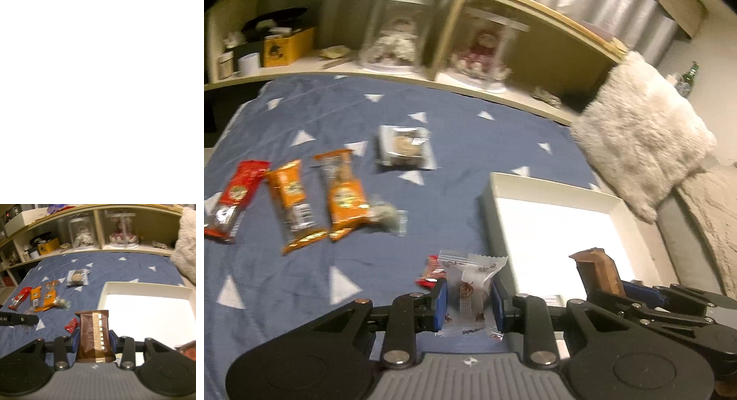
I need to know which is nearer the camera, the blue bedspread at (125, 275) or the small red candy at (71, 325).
The small red candy
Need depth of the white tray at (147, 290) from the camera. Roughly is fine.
345 millimetres
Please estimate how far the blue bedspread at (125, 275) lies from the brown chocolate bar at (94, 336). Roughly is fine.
373 millimetres
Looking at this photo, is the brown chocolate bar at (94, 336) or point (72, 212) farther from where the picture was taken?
Point (72, 212)
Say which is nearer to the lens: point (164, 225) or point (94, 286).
Point (94, 286)
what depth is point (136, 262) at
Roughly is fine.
488 millimetres
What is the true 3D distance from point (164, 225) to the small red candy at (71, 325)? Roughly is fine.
888 millimetres
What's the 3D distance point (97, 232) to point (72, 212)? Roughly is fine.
194 millimetres
